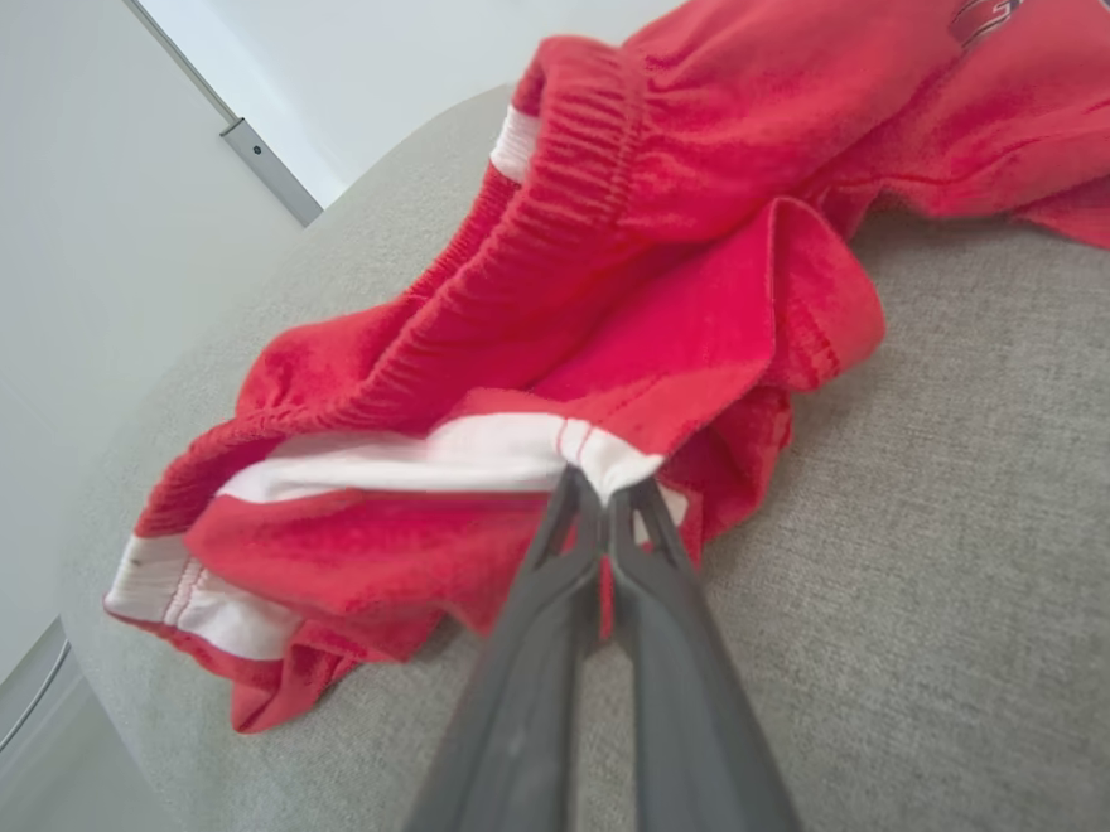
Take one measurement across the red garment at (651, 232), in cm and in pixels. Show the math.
Actual size ≈ 9.1 cm
Edges: (538, 53), (785, 443)
Size in pixels = √((785 − 538)² + (443 − 53)²) = 462 px
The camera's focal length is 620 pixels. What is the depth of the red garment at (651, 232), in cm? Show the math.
Distance from the camera = focal length × actual size ÷ size in pixels = 620 × 9.1 ÷ 462 = 12.2 cm
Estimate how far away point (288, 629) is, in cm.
16.3
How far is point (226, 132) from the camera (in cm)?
88.9
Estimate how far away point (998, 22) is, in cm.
13.8
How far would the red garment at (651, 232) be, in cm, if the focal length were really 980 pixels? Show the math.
Distance from the camera = focal length × actual size ÷ size in pixels = 980 × 9.1 ÷ 462 = 19.3 cm
